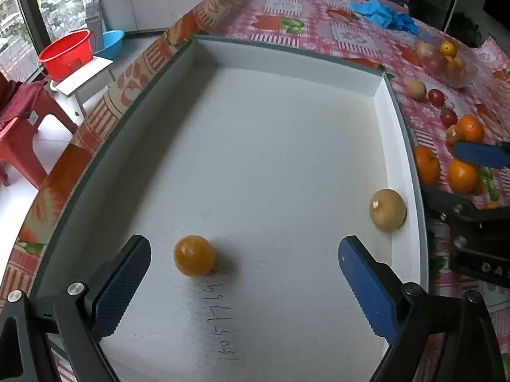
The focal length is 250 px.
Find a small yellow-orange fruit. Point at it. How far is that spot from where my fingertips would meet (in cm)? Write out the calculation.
Where the fingertips would meet: pixel (243, 232), depth ≈ 13.1 cm
Small yellow-orange fruit: pixel (194, 256), depth ≈ 11.9 cm
Forward = object depth - fingertip depth = 11.9 - 13.1 = -1.2 cm
Right of the fingertips ≈ -2.5 cm
Down from the fingertips ≈ 1.0 cm
Distance = sqrt(forward^2 + right^2 + down^2) = sqrt((-1.2)^2 + (-2.5)^2 + 1.0^2) = 2.9 cm
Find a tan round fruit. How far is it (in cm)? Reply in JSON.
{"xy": [387, 209], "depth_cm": 13.7}
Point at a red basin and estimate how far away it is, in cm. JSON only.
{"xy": [67, 54], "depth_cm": 90.6}
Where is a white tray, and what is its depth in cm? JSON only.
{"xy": [281, 56], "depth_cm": 23.2}
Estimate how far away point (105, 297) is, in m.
0.064
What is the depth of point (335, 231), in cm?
14.9
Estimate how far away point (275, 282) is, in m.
0.130
